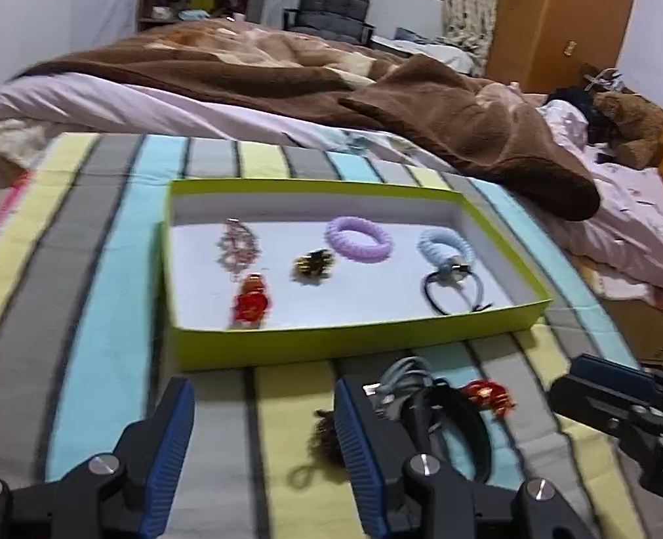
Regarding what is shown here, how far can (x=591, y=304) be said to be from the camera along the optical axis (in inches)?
14.04

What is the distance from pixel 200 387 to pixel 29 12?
5.633 feet

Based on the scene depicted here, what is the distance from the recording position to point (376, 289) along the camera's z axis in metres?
0.288

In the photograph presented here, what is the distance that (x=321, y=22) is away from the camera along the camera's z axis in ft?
7.195

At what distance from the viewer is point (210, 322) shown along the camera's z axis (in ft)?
0.743

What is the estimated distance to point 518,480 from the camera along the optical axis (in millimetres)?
194

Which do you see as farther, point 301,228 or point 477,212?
point 477,212

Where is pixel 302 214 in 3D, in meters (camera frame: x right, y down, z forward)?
(-0.024, -0.046, 0.337)

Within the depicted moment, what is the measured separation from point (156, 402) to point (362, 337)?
0.381ft

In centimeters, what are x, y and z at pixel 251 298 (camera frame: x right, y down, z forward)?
(-4.5, 1.6, 22.6)

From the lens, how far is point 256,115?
59.3cm

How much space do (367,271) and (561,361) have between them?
0.179m

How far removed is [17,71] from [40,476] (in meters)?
1.667

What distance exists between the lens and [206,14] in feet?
6.542

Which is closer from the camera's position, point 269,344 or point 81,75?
point 269,344

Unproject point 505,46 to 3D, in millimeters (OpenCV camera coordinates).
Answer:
(1085, -1297, 1966)

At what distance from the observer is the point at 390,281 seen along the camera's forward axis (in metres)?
0.300

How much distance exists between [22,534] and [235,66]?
0.821 m

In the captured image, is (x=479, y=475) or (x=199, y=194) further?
(x=199, y=194)

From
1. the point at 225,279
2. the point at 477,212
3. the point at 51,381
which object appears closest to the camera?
the point at 51,381

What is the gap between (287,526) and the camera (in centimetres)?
15.1

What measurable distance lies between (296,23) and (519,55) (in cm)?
135.5

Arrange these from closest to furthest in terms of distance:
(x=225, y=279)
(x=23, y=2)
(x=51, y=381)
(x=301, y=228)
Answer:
(x=51, y=381) → (x=225, y=279) → (x=301, y=228) → (x=23, y=2)
